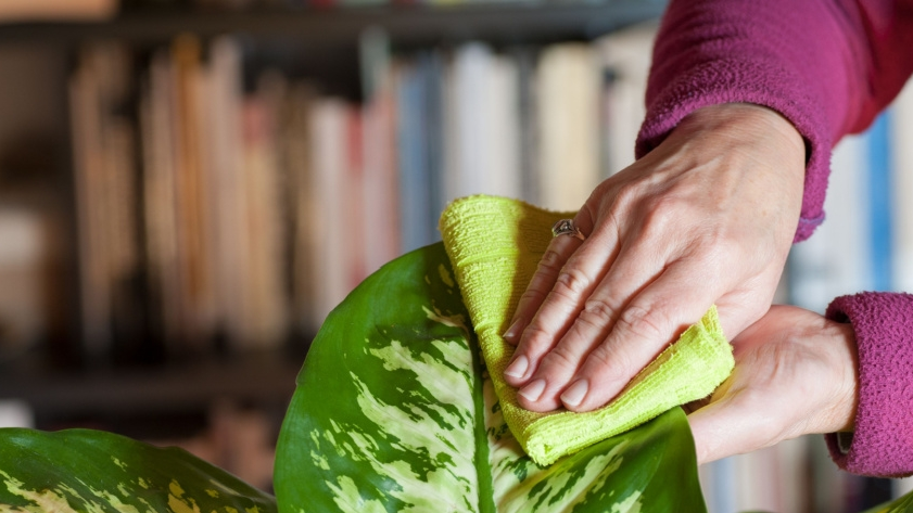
depth at the folded cloth seen at (492, 304):
29 inches.
the spot at pixel (369, 449) distance to camera:
26 inches.
farther of the spot at pixel (419, 509) and the spot at pixel (532, 233):
The spot at pixel (532, 233).
3D distance between the spot at pixel (532, 233) and the folded cloth seen at (492, 304):
3 inches.
the spot at pixel (738, 11) camera depth:
33 inches.
